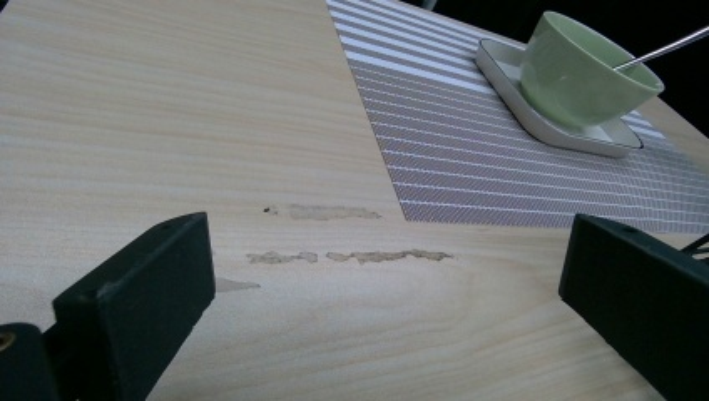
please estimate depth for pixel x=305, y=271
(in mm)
148 mm
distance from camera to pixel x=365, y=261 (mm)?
162 mm
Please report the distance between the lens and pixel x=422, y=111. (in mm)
268 mm
